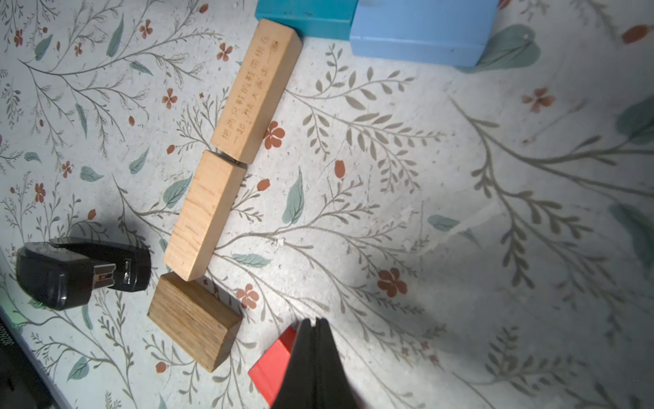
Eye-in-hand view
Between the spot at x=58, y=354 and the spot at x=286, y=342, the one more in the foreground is the spot at x=286, y=342.
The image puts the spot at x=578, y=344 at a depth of 9.7 cm.
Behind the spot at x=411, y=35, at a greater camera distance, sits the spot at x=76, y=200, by 10.0 cm.
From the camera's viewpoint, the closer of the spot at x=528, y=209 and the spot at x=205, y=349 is the spot at x=528, y=209.
